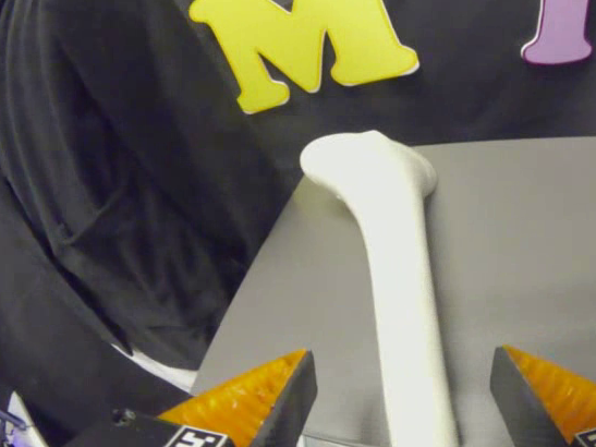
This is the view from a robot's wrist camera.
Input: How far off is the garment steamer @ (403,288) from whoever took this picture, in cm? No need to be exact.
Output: Roughly 18 centimeters from the viewpoint.
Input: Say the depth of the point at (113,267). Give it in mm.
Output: Roughly 323 millimeters.
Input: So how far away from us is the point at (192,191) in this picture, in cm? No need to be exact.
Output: It's roughly 29 centimeters from the lens.
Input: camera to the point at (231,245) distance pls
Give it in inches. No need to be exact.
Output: Its depth is about 13 inches.
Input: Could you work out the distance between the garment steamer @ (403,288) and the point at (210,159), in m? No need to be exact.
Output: Somewhere around 0.20 meters.
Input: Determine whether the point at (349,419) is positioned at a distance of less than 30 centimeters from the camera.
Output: Yes.
